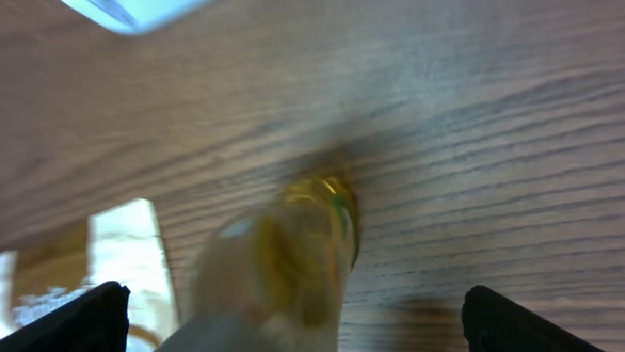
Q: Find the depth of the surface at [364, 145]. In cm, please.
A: 20.3 cm
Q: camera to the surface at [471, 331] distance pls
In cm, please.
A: 9.2 cm
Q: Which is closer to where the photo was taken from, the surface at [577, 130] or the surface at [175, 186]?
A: the surface at [577, 130]
